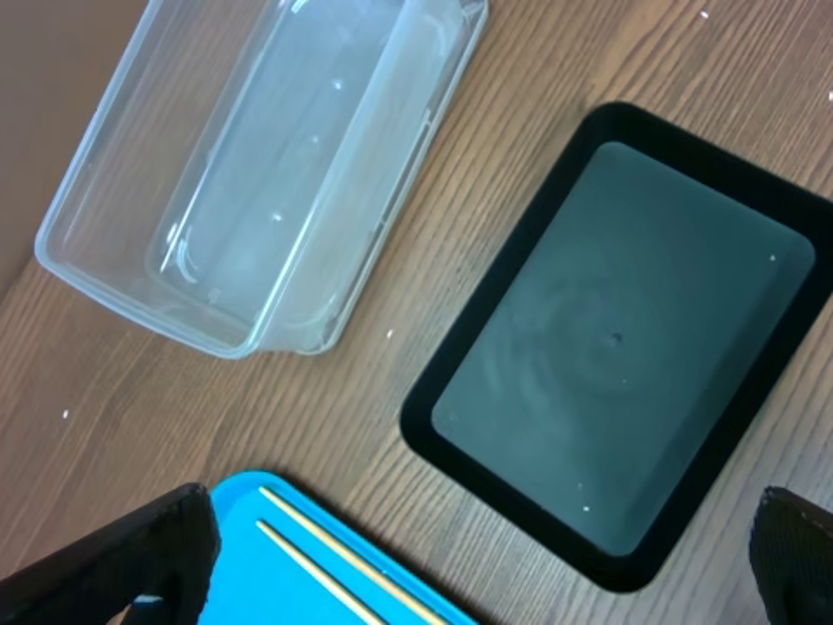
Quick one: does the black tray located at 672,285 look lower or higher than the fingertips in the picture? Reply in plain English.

The black tray located at 672,285 is higher in the picture.

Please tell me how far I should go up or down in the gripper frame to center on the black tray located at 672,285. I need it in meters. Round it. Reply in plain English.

The TCP, moving up or down in the gripper's frame to center on the black tray located at 672,285, needs to go 0.07 m down.

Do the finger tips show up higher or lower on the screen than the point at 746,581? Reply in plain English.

The finger tips are higher in the 2D image.

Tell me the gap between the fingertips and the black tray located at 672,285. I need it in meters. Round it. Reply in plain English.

The gap between the jaw tips and the black tray located at 672,285 is about 0.32 m.

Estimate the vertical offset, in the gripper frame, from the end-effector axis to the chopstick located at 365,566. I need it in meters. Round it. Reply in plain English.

The up/down move of the end effector in its own frame that lines it up with the chopstick located at 365,566 is 0.26 m down.

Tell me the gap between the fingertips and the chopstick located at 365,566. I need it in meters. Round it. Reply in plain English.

The gap between the jaw tips and the chopstick located at 365,566 is about 0.34 m.

